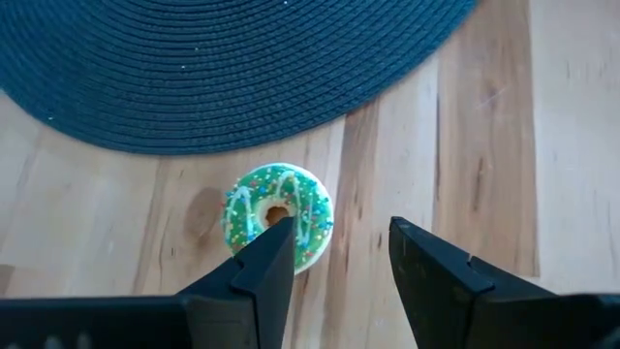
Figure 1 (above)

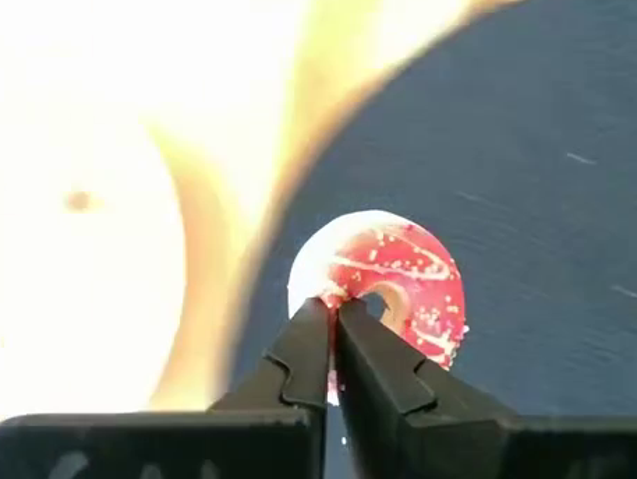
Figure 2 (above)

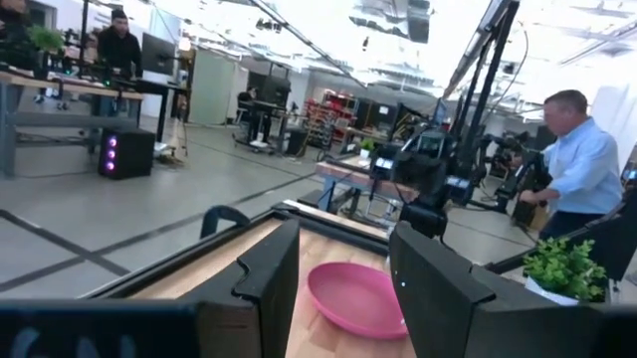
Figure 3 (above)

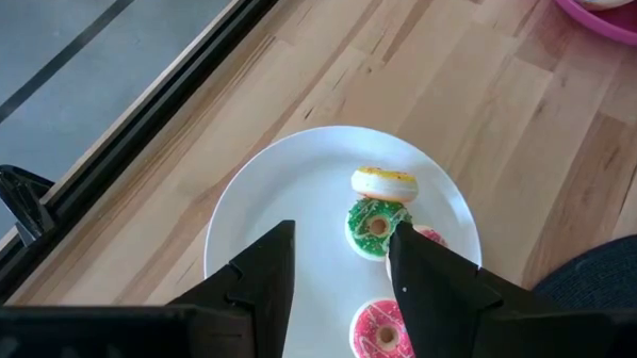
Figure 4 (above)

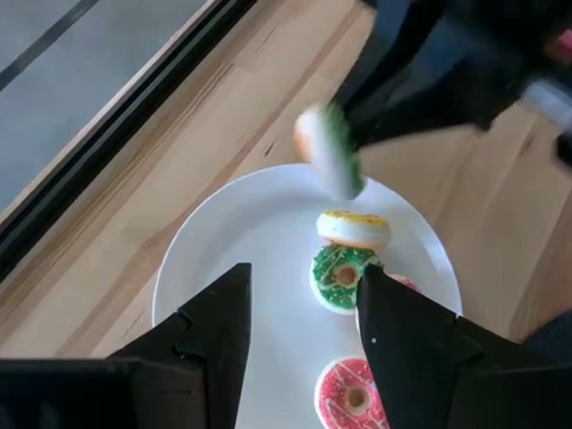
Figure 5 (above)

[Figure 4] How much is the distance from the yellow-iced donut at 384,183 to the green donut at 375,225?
34 millimetres.
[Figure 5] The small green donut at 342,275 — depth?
268 millimetres.
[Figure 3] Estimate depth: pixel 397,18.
5214 millimetres.
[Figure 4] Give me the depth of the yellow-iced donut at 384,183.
259 millimetres.
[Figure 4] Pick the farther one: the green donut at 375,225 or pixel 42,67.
Pixel 42,67.
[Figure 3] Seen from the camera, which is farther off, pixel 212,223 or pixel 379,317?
Pixel 212,223.
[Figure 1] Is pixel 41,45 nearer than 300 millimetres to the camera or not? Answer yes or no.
Yes.
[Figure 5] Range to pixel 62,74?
1645 millimetres.
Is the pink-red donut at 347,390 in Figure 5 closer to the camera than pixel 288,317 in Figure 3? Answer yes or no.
No.
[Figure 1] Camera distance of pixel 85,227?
163 millimetres.
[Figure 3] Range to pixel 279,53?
5998 millimetres.
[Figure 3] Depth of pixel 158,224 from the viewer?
2805 millimetres.
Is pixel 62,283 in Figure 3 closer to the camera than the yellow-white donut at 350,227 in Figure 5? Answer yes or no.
No.
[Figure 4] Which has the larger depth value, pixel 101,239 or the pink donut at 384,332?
Pixel 101,239.
